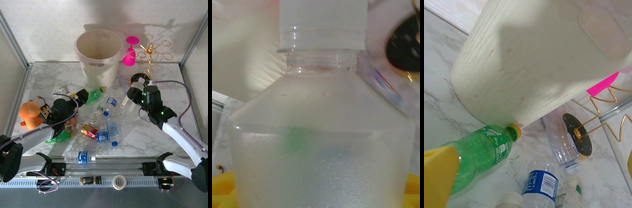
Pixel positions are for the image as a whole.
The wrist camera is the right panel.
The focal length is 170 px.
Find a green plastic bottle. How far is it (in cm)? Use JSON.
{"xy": [479, 154], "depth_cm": 22.3}
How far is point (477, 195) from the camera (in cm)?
24.8
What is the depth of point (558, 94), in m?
0.27
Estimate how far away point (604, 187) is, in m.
0.52
